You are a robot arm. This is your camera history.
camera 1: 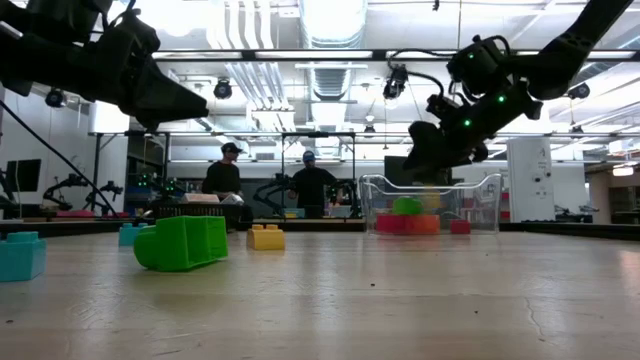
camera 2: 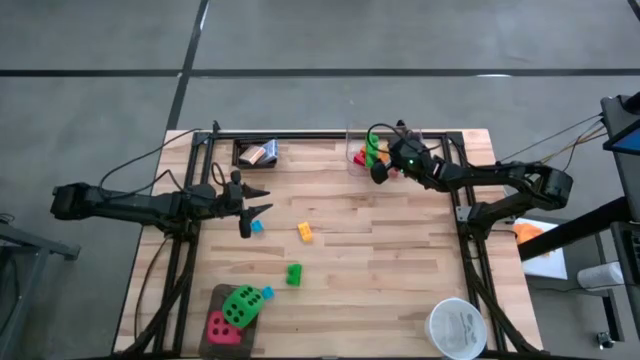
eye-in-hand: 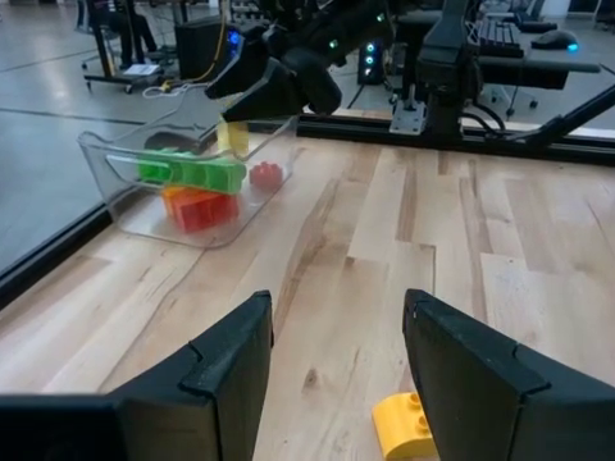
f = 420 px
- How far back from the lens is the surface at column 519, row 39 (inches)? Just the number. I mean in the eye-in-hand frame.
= 43.8
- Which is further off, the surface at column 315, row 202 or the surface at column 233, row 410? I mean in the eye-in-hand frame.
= surface at column 315, row 202
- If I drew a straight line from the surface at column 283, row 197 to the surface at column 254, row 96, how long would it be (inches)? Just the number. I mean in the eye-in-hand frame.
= 6.4
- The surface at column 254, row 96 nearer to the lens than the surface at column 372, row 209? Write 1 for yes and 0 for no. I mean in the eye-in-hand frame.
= 1
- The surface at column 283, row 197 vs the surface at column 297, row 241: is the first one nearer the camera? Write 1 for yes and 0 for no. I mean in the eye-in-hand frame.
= 0
